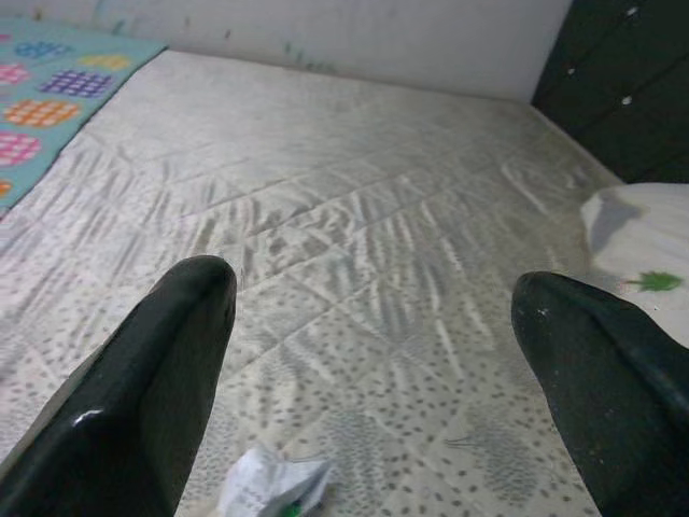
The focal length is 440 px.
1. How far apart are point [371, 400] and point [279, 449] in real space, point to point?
approx. 112 millimeters
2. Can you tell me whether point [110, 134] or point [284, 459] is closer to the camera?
point [284, 459]
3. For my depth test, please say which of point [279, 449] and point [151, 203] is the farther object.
point [151, 203]
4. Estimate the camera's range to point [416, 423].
approx. 462 millimeters
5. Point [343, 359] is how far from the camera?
approx. 512 millimeters
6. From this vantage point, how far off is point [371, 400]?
approx. 476 millimeters
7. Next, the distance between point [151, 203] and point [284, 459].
approx. 465 millimeters
